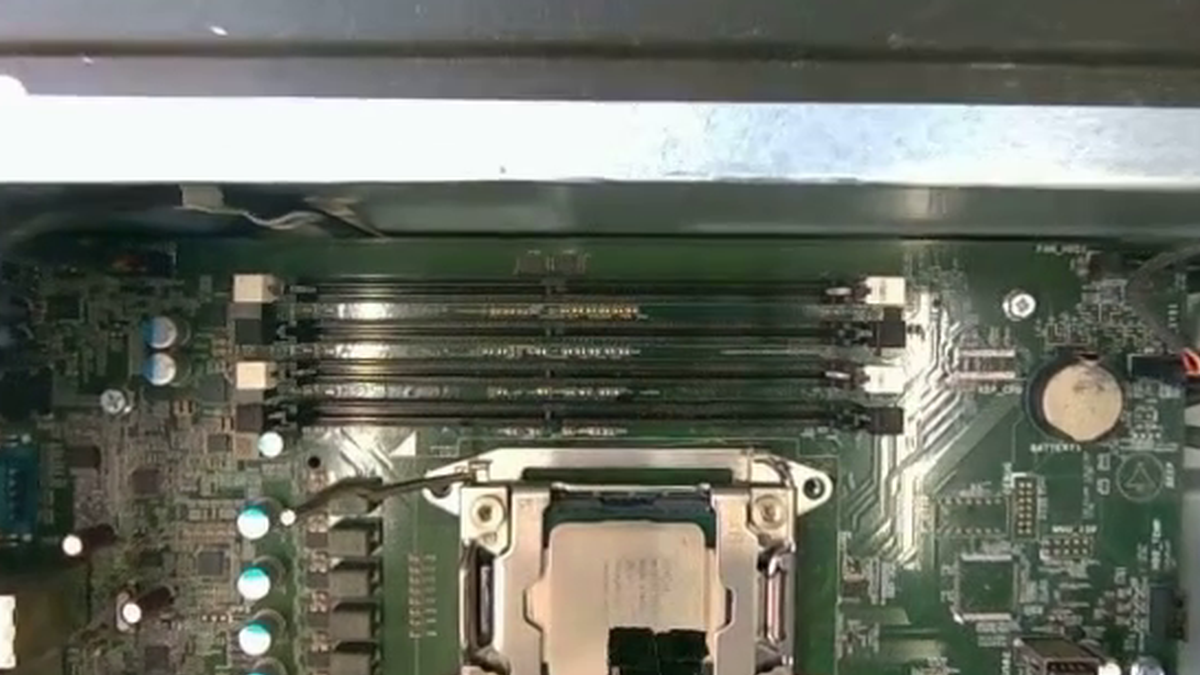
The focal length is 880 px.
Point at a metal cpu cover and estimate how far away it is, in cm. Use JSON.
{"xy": [587, 541], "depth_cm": 21.2}
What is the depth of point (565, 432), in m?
0.22
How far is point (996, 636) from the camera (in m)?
0.22
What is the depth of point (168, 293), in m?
0.22
